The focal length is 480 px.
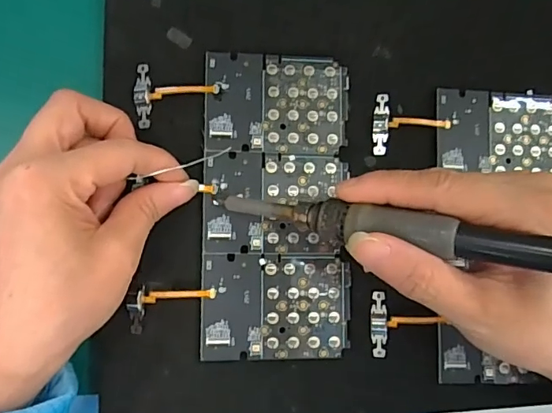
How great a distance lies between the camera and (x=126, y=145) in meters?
0.215

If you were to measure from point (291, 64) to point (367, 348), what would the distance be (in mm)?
165

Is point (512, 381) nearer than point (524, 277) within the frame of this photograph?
No

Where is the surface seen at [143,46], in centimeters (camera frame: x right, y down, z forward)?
(-7.3, -8.9, 26.6)

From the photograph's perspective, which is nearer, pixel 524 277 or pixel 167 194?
pixel 524 277

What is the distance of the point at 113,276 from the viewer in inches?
8.31

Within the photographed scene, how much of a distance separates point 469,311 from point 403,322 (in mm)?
86

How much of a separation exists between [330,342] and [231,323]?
5.5cm

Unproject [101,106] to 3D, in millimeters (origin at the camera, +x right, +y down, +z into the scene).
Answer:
(-83, -48, 229)

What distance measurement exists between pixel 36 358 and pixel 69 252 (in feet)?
0.152

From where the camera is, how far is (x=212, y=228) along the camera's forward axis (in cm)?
25.8

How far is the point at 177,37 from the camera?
0.270m

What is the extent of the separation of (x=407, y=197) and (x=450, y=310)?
0.047 m

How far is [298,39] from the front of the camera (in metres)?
0.275

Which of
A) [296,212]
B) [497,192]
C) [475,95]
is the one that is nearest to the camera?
[497,192]

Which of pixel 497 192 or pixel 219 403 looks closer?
pixel 497 192

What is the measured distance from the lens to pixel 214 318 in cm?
25.4

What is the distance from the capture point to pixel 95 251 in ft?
0.676

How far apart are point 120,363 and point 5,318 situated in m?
0.074

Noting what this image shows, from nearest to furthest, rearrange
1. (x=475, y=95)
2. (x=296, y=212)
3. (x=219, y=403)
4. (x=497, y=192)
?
(x=497, y=192) → (x=296, y=212) → (x=219, y=403) → (x=475, y=95)

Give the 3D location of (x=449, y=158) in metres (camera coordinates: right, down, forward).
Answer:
(0.100, -0.028, 0.277)

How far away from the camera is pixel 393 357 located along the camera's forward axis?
26.5 centimetres

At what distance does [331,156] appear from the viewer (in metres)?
0.269
